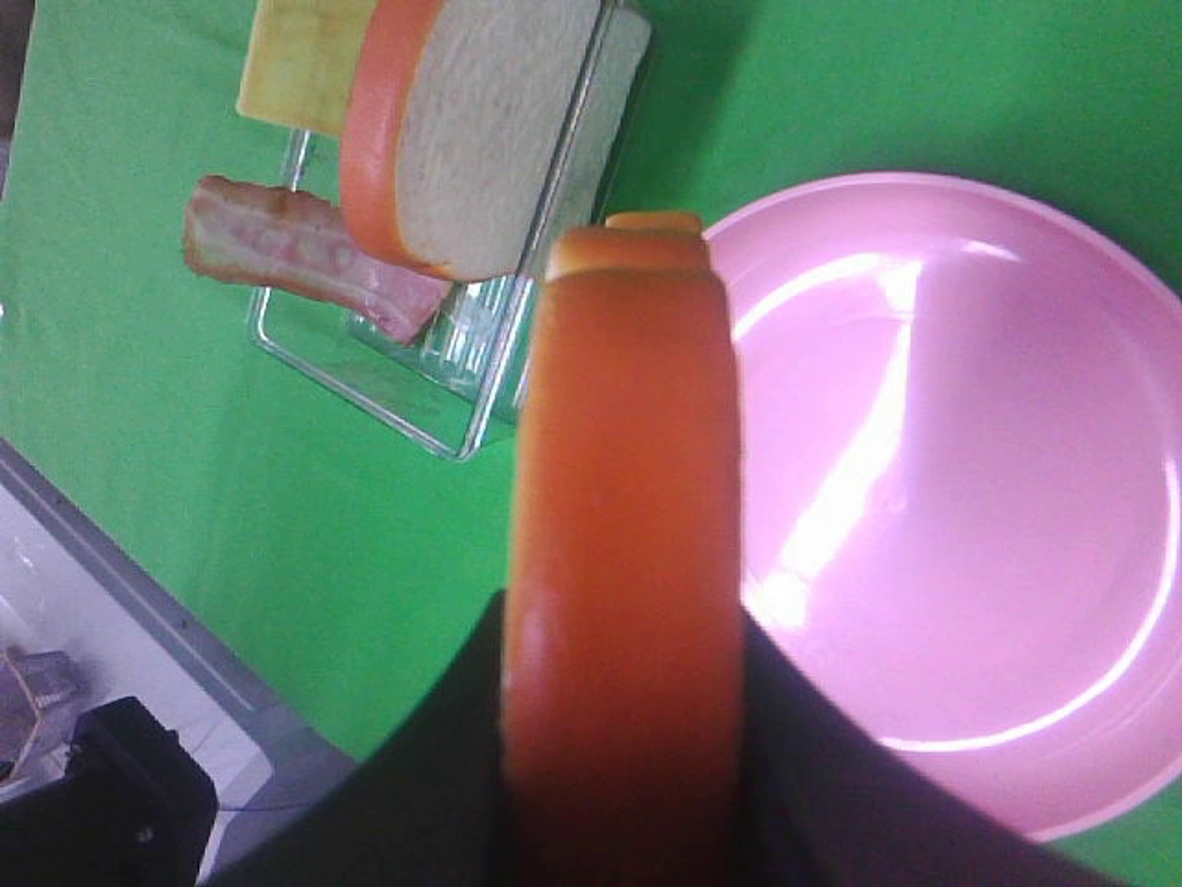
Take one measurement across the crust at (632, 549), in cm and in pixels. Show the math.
Physical span ≈ 2.0 cm
Opposite edges: (512, 549), (741, 549)
Span in the image = 741 - 512 = 229 px
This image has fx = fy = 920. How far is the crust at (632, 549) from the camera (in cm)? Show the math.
Distance from the camera = focal length · physical span / span in the image = 920 · 2.0 / 229 = 8.0 cm
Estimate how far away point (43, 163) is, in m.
0.573
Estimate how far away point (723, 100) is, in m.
0.339
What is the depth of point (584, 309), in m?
0.086
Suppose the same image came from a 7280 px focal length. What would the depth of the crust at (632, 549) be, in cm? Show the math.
Distance from the camera = focal length · physical span / span in the image = 7280 · 2.0 / 229 = 63.6 cm
